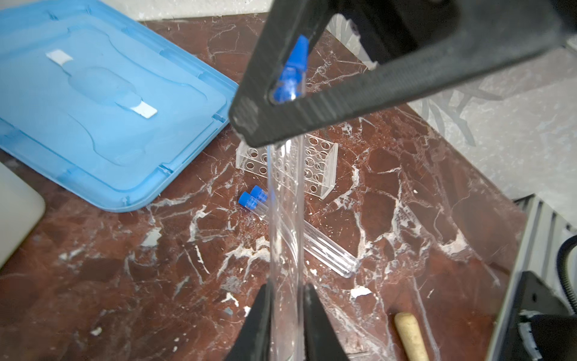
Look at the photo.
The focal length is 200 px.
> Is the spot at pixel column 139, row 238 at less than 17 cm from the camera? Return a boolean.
false
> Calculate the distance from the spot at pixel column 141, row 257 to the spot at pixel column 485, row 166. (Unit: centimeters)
69.1
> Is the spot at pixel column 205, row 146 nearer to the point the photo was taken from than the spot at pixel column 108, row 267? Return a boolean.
false
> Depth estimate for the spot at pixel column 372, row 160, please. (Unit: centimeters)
36.2
